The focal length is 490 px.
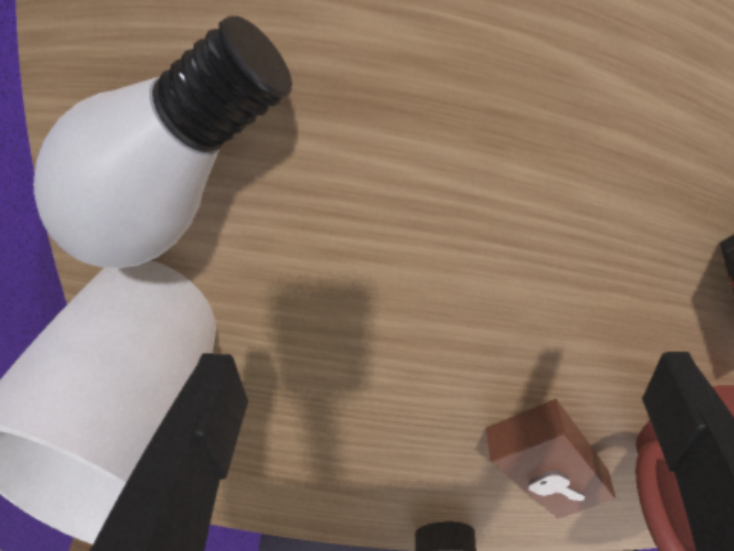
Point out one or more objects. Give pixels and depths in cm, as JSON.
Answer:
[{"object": "cup", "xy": [90, 396], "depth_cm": 11.9}, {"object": "key", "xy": [555, 484], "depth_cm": 22.3}, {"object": "bulb", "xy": [153, 148], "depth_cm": 10.7}, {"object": "cap", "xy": [445, 545], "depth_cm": 29.0}]

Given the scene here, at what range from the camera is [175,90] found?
0.104 metres

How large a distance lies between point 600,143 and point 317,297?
116 mm

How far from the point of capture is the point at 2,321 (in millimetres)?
1257

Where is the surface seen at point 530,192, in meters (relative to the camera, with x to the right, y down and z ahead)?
(0.053, -0.028, 0.153)

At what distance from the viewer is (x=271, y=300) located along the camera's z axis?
0.189 metres

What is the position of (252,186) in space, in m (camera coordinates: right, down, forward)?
(-0.038, -0.030, 0.159)

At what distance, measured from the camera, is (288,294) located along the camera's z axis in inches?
7.35

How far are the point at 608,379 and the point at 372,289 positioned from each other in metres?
0.122

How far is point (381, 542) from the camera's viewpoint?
333mm

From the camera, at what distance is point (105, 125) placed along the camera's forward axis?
10.5 cm

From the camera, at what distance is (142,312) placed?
15.5 centimetres

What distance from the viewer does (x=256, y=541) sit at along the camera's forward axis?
2092mm
